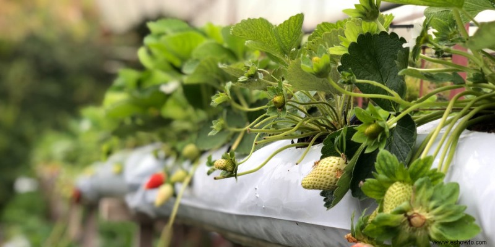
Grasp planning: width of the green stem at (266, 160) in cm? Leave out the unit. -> 0.3
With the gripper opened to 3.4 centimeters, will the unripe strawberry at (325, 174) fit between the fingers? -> Yes.
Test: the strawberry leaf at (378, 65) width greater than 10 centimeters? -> No.
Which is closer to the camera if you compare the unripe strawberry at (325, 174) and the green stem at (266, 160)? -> unripe strawberry
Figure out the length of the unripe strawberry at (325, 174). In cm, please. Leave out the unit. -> 3.3
